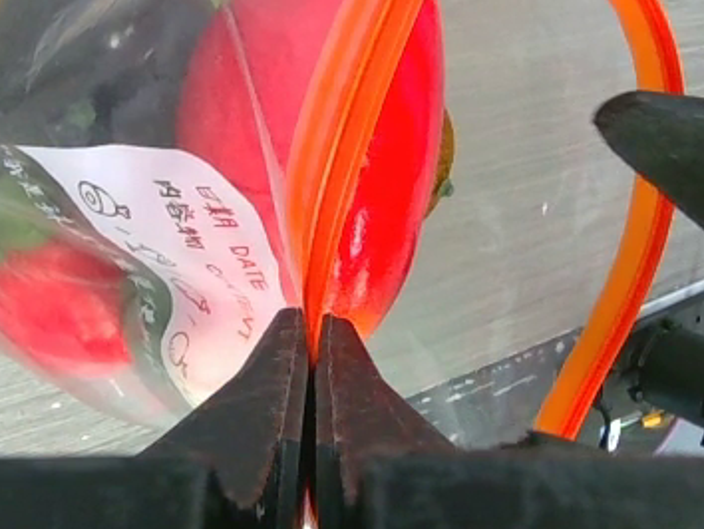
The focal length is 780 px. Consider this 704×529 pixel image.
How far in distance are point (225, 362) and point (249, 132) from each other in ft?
0.178

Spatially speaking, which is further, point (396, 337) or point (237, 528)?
point (396, 337)

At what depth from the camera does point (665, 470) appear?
35mm

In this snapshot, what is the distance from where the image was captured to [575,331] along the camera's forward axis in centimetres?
55.6

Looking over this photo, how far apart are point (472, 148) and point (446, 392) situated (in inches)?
6.11

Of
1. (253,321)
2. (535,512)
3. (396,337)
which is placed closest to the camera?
(535,512)

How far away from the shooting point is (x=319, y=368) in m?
0.114

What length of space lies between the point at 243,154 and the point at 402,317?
30.0cm

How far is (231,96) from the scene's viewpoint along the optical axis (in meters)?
0.174

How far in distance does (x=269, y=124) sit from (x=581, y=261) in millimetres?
412

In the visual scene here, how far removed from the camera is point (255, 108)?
171 mm

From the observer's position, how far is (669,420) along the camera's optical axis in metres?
0.643

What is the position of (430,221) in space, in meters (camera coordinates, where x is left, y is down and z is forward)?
(-0.045, -0.025, 0.454)

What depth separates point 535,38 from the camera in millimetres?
462

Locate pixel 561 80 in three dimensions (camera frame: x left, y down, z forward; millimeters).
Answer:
(-129, -114, 483)

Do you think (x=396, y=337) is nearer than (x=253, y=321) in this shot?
No

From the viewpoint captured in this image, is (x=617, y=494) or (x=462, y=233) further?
(x=462, y=233)

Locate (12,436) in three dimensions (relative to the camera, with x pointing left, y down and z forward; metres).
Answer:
(0.153, 0.077, 0.347)

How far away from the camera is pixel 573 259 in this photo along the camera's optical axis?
1.757 ft

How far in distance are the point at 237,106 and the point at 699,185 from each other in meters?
0.104

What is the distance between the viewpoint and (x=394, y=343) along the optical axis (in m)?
0.463

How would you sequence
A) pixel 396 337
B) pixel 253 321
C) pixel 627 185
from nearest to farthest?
pixel 253 321 < pixel 396 337 < pixel 627 185
